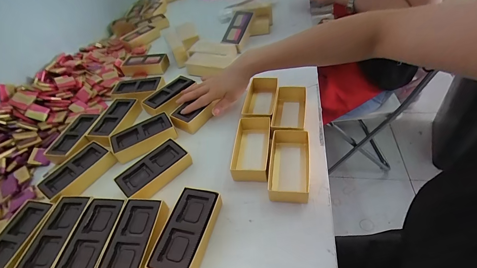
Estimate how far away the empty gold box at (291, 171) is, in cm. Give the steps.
Endpoints: (292, 130), (287, 202)
Real size ≈ 11.2 cm
Size in the image = √((292 - 287)² + (202 - 130)²) = 72 px
Focal length ≈ 250 px
Distance from the camera = focal length × real size / size in the image = 250 × 11.2 / 72 = 38.9 cm
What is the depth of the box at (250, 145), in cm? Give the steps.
Endpoints: (253, 117), (247, 181)
Real size ≈ 10.9 cm
Size in the image = √((253 - 247)² + (181 - 117)²) = 64 px
Distance from the camera = focal length × real size / size in the image = 250 × 10.9 / 64 = 42.6 cm
